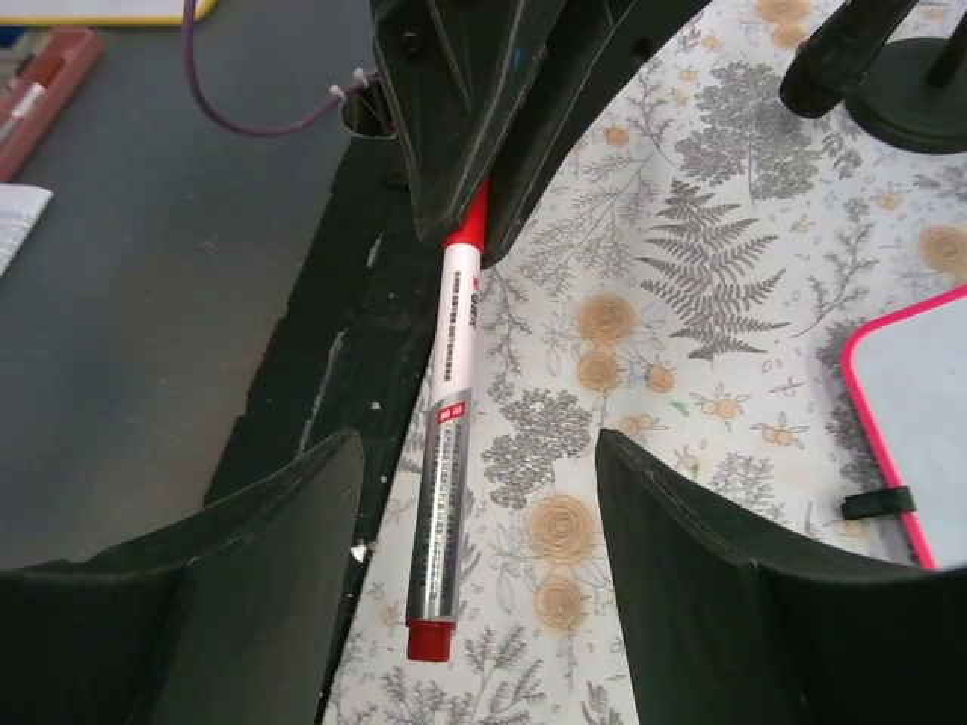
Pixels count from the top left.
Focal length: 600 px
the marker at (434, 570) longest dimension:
11.0 centimeters
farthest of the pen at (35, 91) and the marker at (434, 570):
the pen
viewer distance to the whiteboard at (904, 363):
32.6 centimeters
